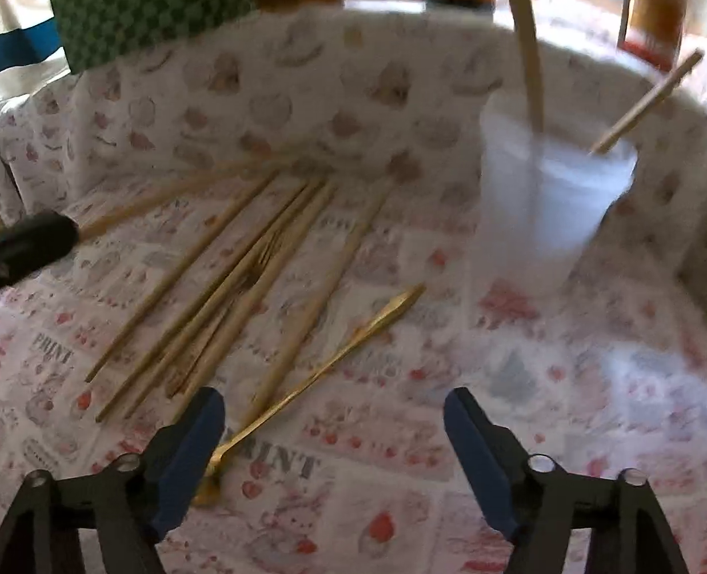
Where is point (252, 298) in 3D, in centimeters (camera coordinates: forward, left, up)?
(20.4, 6.0, -0.7)

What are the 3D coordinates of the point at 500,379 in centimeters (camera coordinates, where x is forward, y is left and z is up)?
(16.8, -7.7, -4.8)

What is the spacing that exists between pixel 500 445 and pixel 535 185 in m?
0.13

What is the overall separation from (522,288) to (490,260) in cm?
2.8

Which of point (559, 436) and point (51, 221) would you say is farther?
point (559, 436)

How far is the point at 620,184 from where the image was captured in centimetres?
13.4

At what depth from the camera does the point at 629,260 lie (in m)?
0.23

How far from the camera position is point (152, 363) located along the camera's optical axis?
0.569 ft

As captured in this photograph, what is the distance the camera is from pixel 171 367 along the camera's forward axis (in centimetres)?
17.2

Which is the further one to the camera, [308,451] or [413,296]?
[413,296]

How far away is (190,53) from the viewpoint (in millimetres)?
217

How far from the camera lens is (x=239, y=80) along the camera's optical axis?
23.5cm

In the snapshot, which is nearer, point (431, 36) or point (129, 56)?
point (431, 36)

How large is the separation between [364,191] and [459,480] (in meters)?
0.22

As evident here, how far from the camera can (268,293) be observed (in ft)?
0.68

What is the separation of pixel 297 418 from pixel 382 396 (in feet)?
0.14

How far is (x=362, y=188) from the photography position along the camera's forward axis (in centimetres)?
28.4

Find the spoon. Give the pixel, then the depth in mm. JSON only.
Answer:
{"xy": [330, 365], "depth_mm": 173}
